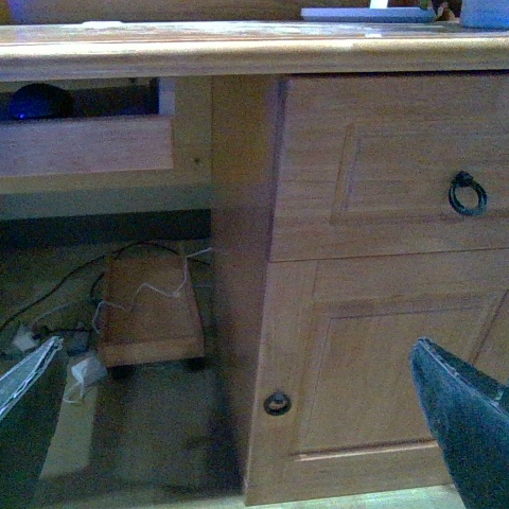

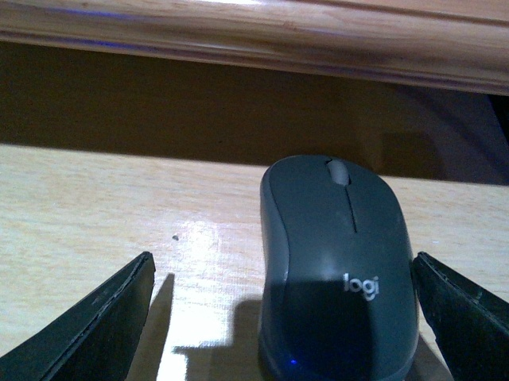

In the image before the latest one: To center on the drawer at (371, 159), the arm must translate right.
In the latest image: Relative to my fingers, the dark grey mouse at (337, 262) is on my right.
